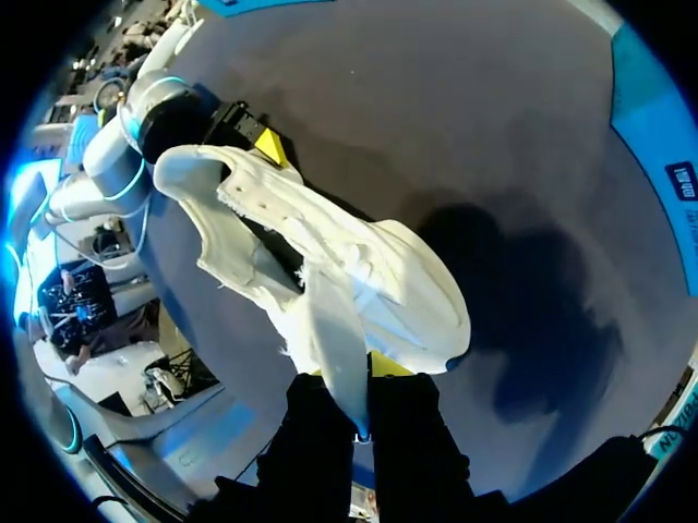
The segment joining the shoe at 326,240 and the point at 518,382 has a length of 23 cm.
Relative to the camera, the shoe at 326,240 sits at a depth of 13 cm.
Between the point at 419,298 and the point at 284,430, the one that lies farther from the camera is the point at 419,298.
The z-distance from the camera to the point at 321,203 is 14 cm.
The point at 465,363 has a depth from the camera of 19 cm.
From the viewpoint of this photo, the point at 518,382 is 18 cm away.
